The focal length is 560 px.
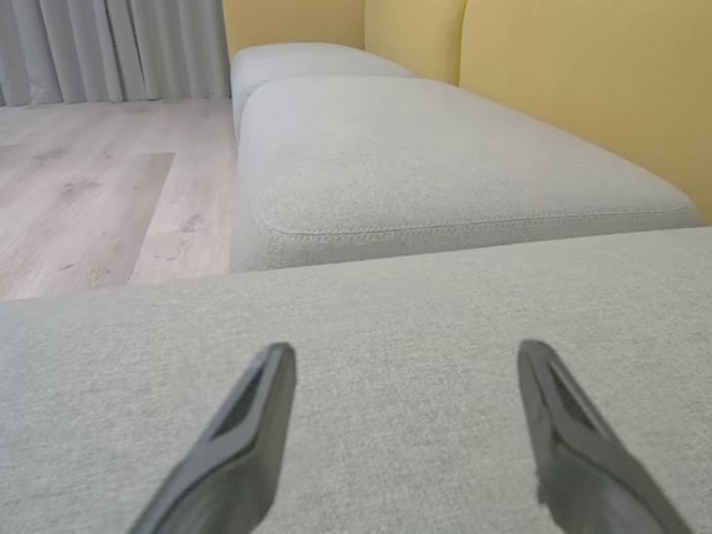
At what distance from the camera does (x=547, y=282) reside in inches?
13.47

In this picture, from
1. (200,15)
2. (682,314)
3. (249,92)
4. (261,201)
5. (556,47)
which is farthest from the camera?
(200,15)

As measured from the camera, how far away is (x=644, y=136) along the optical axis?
830 mm

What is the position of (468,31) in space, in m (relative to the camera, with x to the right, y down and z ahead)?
(0.298, -0.621, 1.510)

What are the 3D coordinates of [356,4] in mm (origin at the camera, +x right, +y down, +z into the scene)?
(5, -1169, 2597)

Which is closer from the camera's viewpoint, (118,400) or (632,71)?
(118,400)

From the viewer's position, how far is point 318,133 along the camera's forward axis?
82.3 cm

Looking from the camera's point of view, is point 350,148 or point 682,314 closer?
point 682,314

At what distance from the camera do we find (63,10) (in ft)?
10.506

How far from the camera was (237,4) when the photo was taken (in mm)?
2613

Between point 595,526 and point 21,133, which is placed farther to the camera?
point 21,133

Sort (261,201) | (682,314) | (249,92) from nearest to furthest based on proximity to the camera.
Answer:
(682,314), (261,201), (249,92)

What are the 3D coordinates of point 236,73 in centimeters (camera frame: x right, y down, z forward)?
(-41.9, -68.4, 209.2)

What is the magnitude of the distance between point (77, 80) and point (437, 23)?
2465 mm

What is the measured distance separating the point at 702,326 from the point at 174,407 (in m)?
0.264

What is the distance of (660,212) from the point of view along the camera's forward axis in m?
0.621

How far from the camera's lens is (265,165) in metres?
0.752

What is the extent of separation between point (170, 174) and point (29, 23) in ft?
6.308

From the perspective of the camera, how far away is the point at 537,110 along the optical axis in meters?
1.154

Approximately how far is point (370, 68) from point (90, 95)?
2280mm

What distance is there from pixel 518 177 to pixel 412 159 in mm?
128

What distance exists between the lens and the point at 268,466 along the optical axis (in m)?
0.082

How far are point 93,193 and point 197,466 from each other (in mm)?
1922
